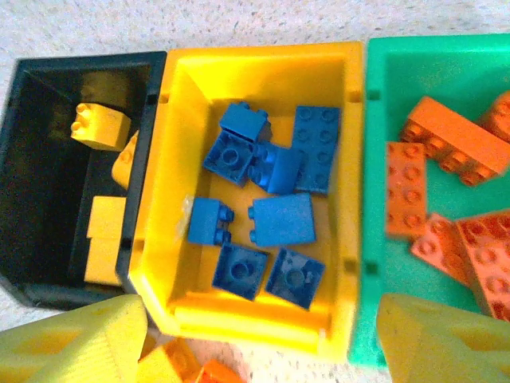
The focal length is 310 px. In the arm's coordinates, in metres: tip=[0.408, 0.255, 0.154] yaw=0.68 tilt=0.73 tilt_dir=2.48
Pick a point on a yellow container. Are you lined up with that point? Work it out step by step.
Yellow container: pixel (279, 79)
Where the gripper would land, going straight down: (295, 290)
Gap right in the picture ~ -0.002 m
Gap up in the picture ~ 0.129 m
Picture right, in the arm's axes = (cos(yaw), sin(yaw)) = (cos(0.68), sin(0.68)) = (0.778, 0.629)
Picture up, in the arm's axes = (-sin(yaw), cos(yaw)) = (-0.629, 0.778)
Move = gap right * picture right + gap up * picture up = -0.002 * (0.778, 0.629) + 0.129 * (-0.629, 0.778) = (-0.083, 0.099) m
Goal = tip + move = (0.408, 0.255) + (-0.083, 0.099) = (0.325, 0.354) m
Distance to move = sqrt((-0.083)**2 + 0.099**2) = 0.129 m
Lined up (within 0.02 m)? 0.129 >= 0.02, so no
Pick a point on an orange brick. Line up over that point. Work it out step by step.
Orange brick: pixel (406, 199)
Where the gripper would land, going straight down: (295, 290)
Gap right in the picture ~ 0.072 m
Gap up in the picture ~ 0.055 m
Picture right, in the arm's axes = (cos(yaw), sin(yaw)) = (cos(0.68), sin(0.68)) = (0.778, 0.629)
Picture up, in the arm's axes = (-sin(yaw), cos(yaw)) = (-0.629, 0.778)
Move = gap right * picture right + gap up * picture up = 0.072 * (0.778, 0.629) + 0.055 * (-0.629, 0.778) = (0.021, 0.088) m
Goal = tip + move = (0.408, 0.255) + (0.021, 0.088) = (0.429, 0.343) m
Distance to move = sqrt(0.021**2 + 0.088**2) = 0.090 m
Lined up before the move (within 0.02 m)? 0.090 >= 0.02, so no
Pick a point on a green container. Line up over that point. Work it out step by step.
Green container: pixel (463, 71)
Where the gripper would land, going straight down: (295, 290)
Gap right in the picture ~ 0.100 m
Gap up in the picture ~ 0.116 m
Picture right, in the arm's axes = (cos(yaw), sin(yaw)) = (cos(0.68), sin(0.68)) = (0.778, 0.629)
Picture up, in the arm's axes = (-sin(yaw), cos(yaw)) = (-0.629, 0.778)
Move = gap right * picture right + gap up * picture up = 0.100 * (0.778, 0.629) + 0.116 * (-0.629, 0.778) = (0.005, 0.153) m
Goal = tip + move = (0.408, 0.255) + (0.005, 0.153) = (0.413, 0.408) m
Distance to move = sqrt(0.005**2 + 0.153**2) = 0.153 m
Lined up before the move (within 0.02 m)? 0.153 >= 0.02, so no
